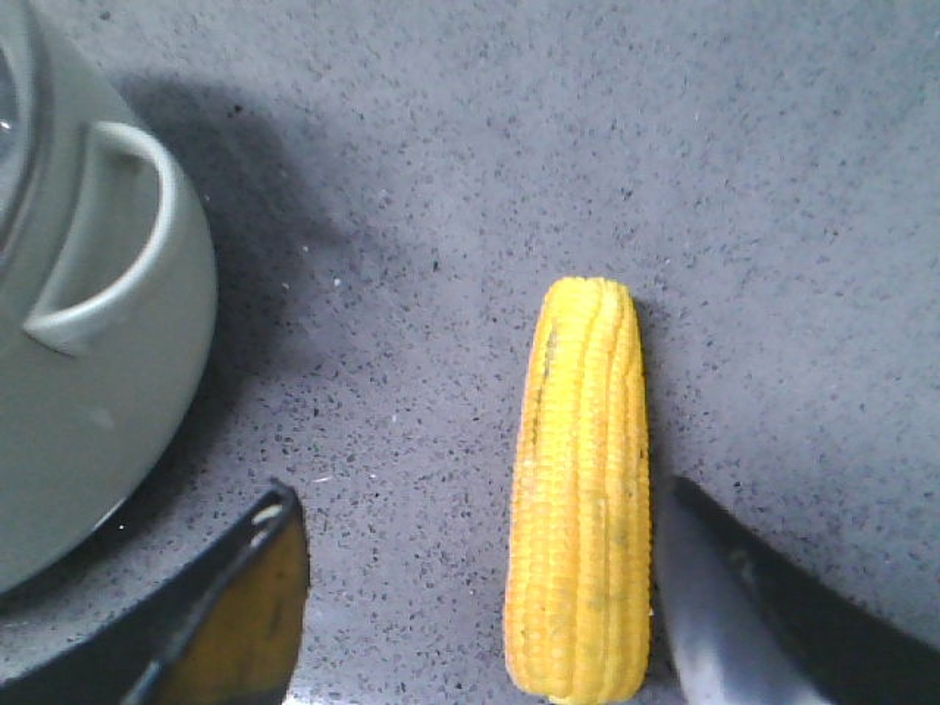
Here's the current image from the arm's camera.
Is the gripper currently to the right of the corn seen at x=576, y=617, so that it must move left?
No.

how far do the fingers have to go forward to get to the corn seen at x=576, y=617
Something like 8.8 cm.

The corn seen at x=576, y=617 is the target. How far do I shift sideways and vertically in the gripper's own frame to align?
Move the gripper 3.3 cm right and 9.6 cm down.

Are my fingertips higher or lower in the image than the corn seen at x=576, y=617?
In the image, the fingertips appear higher than the corn seen at x=576, y=617.

